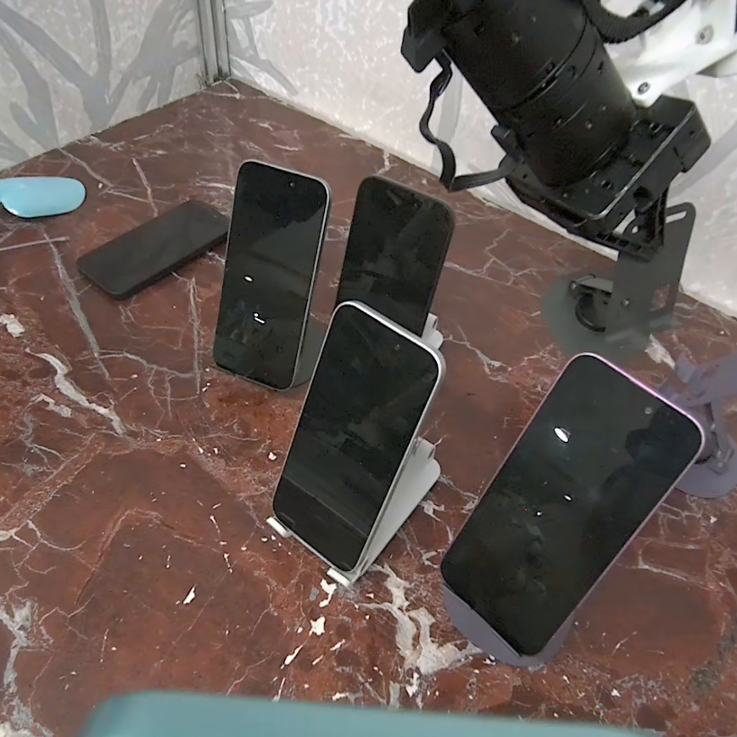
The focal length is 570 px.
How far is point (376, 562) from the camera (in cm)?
38.4
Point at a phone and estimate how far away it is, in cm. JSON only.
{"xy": [280, 199], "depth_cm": 39.8}
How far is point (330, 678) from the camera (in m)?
0.34
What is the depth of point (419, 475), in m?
0.42
